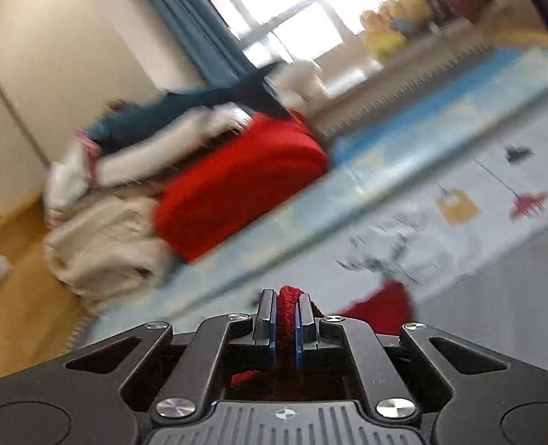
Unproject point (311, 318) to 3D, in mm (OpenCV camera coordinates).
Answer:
(11, 27, 105)

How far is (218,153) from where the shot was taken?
45.31 inches

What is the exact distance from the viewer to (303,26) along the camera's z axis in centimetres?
207.2

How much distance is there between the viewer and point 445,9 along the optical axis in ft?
4.11

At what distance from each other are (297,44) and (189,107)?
1218 millimetres

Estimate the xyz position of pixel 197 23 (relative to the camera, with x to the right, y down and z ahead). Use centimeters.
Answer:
(-45.2, -114.8, 192.3)

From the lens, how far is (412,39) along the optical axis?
4.373ft

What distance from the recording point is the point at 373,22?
141.6 centimetres

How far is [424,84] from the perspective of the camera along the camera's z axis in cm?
126.7

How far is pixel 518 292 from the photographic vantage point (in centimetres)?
37.7

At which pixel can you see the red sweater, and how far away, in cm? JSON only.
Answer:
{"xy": [377, 301], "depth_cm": 53.3}

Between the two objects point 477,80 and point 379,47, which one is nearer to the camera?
point 477,80

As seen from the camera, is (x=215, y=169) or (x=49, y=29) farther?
(x=49, y=29)

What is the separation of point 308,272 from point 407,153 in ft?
1.34

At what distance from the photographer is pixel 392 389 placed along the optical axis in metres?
0.06

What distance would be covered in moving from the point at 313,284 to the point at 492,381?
655mm

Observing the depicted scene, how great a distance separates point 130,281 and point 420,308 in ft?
3.60

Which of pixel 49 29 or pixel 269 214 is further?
pixel 49 29
